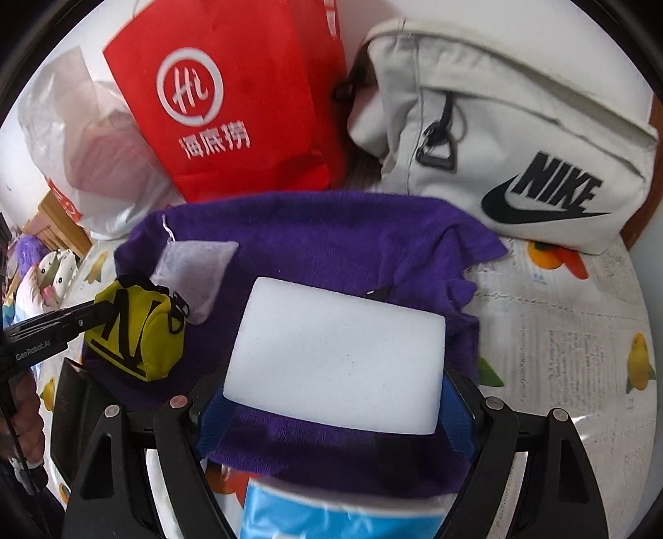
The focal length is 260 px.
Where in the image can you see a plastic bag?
[95,166]

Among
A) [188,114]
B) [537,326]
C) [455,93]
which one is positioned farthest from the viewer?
[188,114]

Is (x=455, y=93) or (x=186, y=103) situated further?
(x=186, y=103)

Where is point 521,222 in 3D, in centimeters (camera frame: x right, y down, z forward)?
(15.8, -5.2, 17.3)

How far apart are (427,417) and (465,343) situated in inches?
2.49

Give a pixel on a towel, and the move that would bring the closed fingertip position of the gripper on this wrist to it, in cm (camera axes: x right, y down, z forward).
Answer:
[315,232], offset (-2.0, -8.0, 9.5)

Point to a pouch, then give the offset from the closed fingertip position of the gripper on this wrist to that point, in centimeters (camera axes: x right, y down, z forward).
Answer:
[518, 125], offset (12.9, -14.9, -0.7)

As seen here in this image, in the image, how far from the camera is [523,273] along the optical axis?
184 millimetres

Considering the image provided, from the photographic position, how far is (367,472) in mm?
107

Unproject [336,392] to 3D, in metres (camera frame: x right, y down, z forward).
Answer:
(0.000, 0.039, 0.084)

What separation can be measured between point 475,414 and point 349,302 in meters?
0.06

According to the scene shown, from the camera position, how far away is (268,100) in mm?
164

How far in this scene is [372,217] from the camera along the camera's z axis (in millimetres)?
207

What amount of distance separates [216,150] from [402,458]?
0.30m

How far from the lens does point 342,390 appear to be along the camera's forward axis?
0.278 feet

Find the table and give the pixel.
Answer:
(580, 332)

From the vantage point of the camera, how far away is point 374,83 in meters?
0.18

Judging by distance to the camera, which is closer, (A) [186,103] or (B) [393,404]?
(B) [393,404]

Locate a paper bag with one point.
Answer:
(232,104)

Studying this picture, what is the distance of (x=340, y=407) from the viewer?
3.24 inches

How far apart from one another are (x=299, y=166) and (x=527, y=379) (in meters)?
0.26

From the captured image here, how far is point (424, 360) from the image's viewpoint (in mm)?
92

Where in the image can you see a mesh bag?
(195,270)
